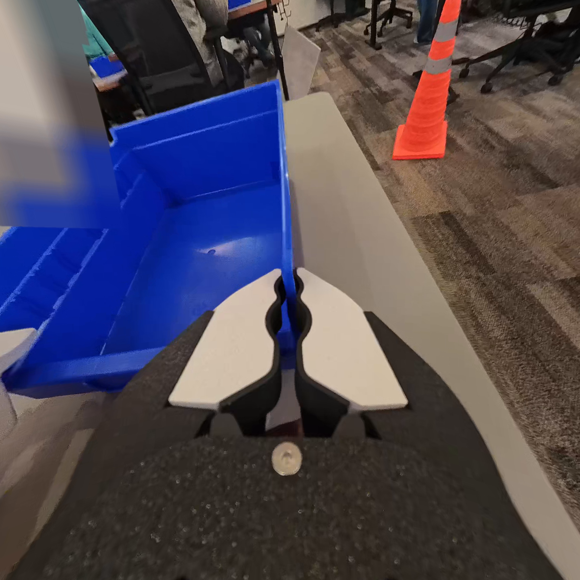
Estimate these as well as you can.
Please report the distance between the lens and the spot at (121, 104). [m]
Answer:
2.040
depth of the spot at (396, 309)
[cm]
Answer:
18.8
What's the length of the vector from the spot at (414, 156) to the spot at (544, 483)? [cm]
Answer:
177.3
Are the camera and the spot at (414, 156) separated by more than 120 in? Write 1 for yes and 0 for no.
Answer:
0
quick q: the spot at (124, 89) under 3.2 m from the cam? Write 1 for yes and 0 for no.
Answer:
1
